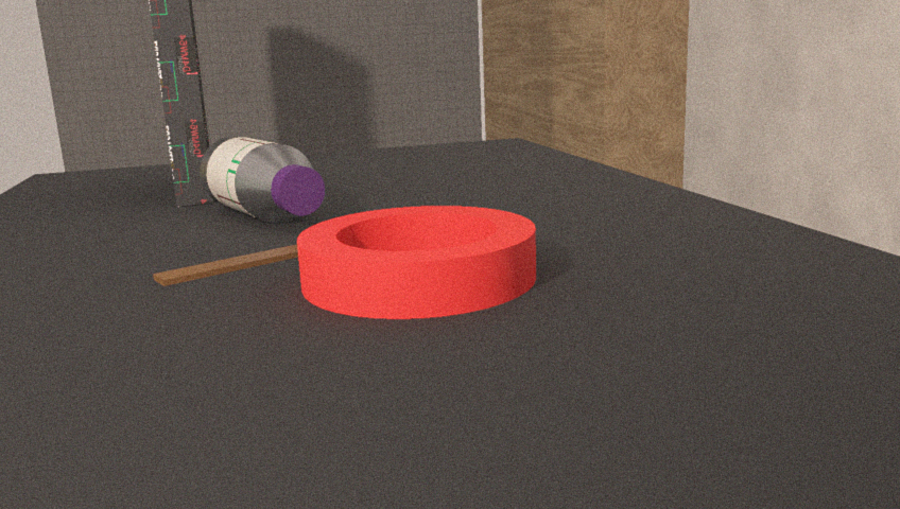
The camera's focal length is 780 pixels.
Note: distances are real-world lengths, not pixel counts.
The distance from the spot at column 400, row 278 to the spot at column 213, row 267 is 13 centimeters.
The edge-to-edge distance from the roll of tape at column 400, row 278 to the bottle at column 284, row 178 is 8 centimeters.
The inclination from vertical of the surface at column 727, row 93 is 0°.
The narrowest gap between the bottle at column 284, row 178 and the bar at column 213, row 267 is 4 centimeters.
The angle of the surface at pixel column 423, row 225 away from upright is 0°.
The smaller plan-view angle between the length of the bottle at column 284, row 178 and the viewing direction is 35°.
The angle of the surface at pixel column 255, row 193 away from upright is 5°.
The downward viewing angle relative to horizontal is 15°.
